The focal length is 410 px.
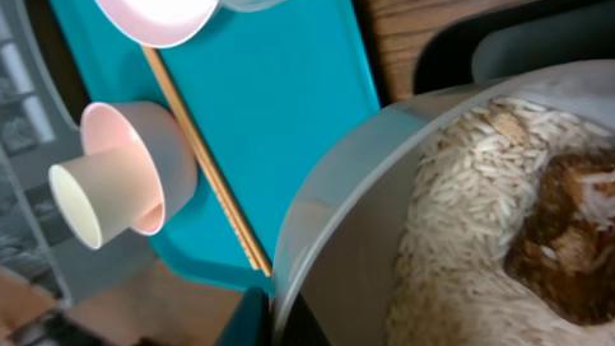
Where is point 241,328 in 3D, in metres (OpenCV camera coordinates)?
(-0.012, 0.027, 0.072)

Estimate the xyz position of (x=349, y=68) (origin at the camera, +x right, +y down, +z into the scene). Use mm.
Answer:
(23, -58, 228)

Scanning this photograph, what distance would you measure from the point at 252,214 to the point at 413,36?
0.615ft

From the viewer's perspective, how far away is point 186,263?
41.2 centimetres

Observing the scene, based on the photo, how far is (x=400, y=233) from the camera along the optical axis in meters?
0.12

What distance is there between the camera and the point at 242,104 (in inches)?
11.35

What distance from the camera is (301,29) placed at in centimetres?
23.6

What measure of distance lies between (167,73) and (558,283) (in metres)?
0.29

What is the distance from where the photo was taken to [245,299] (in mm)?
86

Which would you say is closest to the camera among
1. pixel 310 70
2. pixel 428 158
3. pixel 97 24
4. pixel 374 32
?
pixel 428 158

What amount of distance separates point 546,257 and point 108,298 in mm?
673

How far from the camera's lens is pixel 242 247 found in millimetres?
357

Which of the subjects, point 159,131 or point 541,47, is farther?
point 159,131

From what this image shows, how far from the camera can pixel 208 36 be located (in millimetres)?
282

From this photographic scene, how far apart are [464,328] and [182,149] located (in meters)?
0.26

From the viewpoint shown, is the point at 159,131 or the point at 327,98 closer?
the point at 327,98

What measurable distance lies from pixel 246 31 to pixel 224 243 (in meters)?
0.19

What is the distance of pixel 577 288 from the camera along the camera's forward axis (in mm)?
109

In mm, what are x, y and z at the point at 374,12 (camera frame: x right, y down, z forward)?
(33, -81, 208)

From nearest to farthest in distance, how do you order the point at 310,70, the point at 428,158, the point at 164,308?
the point at 428,158 < the point at 310,70 < the point at 164,308

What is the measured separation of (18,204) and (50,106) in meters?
0.39

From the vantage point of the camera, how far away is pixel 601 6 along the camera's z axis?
157mm

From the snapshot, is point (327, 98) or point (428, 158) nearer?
point (428, 158)
